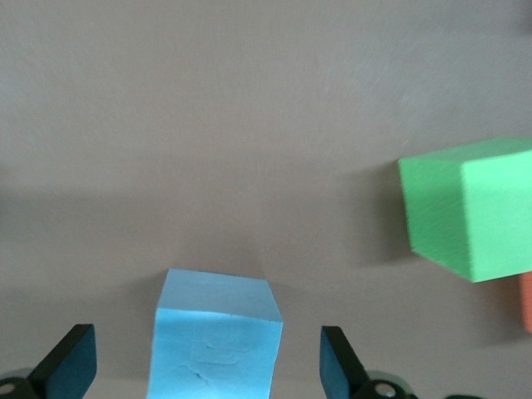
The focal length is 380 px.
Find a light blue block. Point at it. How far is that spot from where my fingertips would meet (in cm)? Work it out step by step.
Where the fingertips would meet: at (207, 347), depth ≈ 16.4 cm
Light blue block: at (219, 324), depth ≈ 17.1 cm
Forward = object depth - fingertip depth = 17.1 - 16.4 = 0.7 cm
Right of the fingertips ≈ 0.5 cm
Down from the fingertips ≈ -0.8 cm
Straight-line distance = √(forward² + right² + down²) = √(0.7² + 0.5² + (-0.8)²) = 1.2 cm
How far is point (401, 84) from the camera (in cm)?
22.2
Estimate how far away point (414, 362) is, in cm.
24.7
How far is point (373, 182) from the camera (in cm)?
22.9
